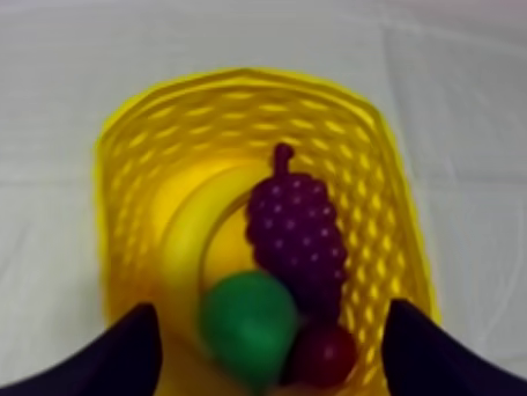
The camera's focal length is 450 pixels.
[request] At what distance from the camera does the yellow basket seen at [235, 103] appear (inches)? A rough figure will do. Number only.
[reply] 11
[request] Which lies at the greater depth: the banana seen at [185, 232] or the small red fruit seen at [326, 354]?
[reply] banana
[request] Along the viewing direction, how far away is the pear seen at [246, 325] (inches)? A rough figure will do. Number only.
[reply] 10
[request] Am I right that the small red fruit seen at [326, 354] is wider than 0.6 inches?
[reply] yes
